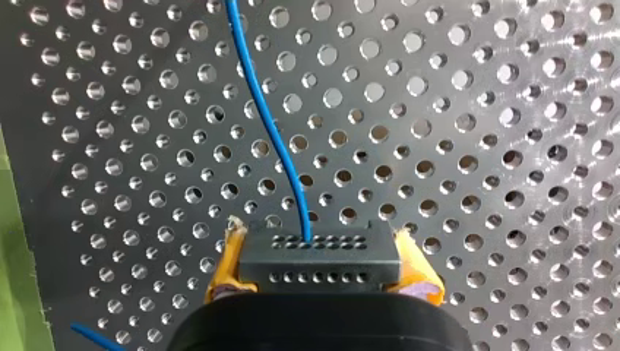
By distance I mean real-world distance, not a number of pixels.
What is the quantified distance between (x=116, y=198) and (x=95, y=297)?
63 millimetres

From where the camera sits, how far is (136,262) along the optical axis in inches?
9.69

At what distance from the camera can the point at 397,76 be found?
0.679 ft

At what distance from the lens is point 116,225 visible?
24.2 centimetres

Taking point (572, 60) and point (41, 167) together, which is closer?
point (572, 60)

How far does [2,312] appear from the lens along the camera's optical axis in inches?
10.42

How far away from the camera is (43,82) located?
0.23m

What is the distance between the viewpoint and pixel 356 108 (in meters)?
0.21

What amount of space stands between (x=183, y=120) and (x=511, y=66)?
0.529 ft

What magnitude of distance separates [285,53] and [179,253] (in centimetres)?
12.1

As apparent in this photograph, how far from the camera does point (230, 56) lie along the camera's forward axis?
0.701ft

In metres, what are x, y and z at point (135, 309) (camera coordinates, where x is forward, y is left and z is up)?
(0.253, 0.101, -0.070)

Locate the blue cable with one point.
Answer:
(274,138)

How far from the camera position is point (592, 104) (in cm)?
20.1

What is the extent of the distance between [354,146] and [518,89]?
0.08m

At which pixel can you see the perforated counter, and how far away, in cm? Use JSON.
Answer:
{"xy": [474, 110], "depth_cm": 20.7}

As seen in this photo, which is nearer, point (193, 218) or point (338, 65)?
point (338, 65)

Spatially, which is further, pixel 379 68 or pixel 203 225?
pixel 203 225

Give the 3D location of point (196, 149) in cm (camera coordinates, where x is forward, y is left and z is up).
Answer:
(22.6, 5.9, 1.9)

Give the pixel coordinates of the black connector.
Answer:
(322, 262)
